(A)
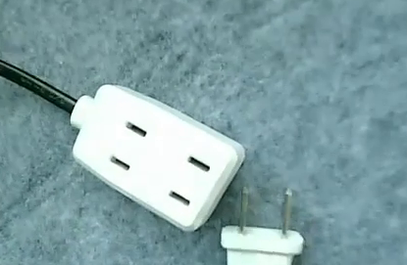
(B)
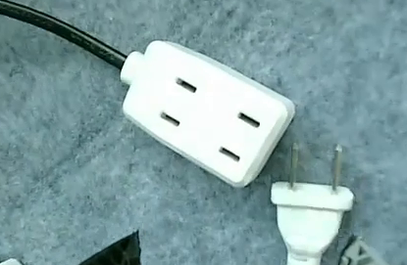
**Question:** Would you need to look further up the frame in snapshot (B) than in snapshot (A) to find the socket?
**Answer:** Yes

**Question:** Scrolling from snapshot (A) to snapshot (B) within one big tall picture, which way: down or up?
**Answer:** Down

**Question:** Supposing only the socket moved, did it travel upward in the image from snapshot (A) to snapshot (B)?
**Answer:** Yes

